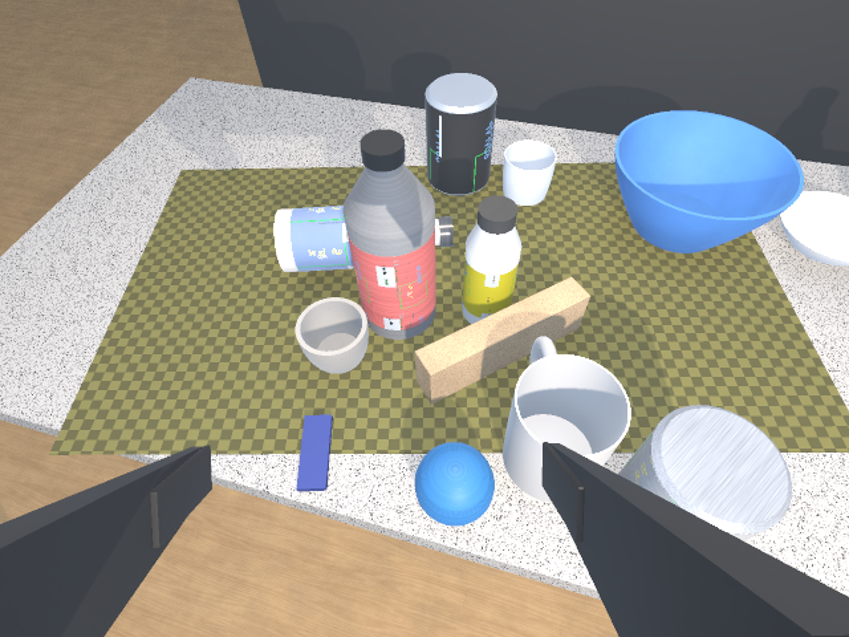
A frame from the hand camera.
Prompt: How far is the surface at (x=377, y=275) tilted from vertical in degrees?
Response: 0°.

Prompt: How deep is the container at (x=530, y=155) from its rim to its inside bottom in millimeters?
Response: 47 mm.

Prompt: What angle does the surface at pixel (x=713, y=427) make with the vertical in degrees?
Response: 90°.

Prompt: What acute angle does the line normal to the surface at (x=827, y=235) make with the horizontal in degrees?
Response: 90°.

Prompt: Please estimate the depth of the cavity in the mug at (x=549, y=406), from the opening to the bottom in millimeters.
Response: 87 mm.

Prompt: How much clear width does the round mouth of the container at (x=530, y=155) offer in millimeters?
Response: 53 mm.

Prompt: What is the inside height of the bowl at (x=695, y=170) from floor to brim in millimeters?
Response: 75 mm.

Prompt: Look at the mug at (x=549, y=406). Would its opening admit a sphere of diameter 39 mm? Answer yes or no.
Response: Yes.

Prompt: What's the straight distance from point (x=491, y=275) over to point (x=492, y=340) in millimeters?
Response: 53 mm.

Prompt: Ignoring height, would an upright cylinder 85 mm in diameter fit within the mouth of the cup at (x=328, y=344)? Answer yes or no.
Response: No.

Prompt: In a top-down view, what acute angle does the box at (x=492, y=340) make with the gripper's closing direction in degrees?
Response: 28°.

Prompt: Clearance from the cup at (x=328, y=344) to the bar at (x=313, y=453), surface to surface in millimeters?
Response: 38 mm.

